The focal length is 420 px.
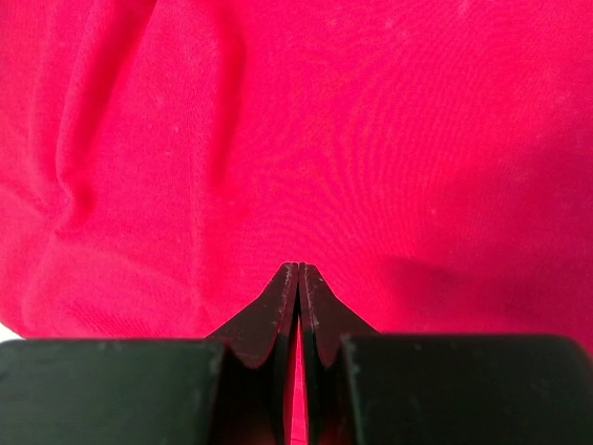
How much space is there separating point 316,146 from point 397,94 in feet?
0.149

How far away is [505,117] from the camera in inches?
6.73

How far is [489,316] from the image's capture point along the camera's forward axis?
0.187 m

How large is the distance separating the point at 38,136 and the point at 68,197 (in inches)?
1.98

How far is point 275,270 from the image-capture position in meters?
0.227

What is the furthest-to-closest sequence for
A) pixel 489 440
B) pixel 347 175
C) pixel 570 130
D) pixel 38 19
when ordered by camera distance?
1. pixel 38 19
2. pixel 347 175
3. pixel 570 130
4. pixel 489 440

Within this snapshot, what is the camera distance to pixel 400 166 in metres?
0.192

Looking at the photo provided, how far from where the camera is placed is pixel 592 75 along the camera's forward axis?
6.17 inches

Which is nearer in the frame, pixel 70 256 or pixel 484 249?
pixel 484 249

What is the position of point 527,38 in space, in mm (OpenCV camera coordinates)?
(93, -74, 164)

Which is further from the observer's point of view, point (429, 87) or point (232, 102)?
point (232, 102)

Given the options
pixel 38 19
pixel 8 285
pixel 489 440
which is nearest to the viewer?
pixel 489 440

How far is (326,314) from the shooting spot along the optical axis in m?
0.093

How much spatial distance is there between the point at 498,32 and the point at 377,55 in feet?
0.166

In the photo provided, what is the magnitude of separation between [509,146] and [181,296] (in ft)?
0.649

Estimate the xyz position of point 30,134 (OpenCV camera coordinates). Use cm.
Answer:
(-18.6, -6.1, 28.5)

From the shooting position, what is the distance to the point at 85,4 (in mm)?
251

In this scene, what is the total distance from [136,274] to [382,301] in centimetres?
15.9

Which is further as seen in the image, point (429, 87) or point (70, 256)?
point (70, 256)

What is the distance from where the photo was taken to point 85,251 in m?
0.282

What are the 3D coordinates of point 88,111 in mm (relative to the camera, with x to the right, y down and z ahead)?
(-131, -70, 257)

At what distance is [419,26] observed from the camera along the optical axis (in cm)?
17.9

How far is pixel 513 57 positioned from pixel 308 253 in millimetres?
129
